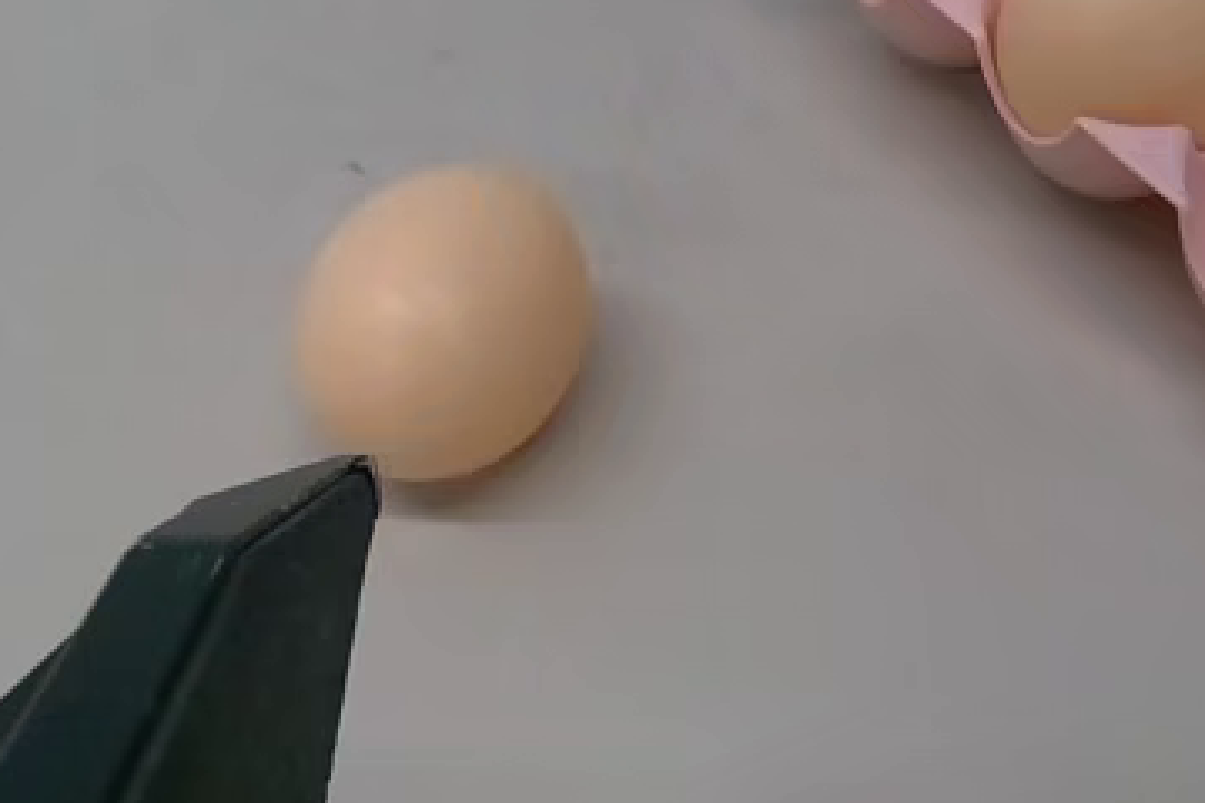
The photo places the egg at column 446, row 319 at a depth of 17.1 cm.
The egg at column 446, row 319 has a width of 4.0 cm.
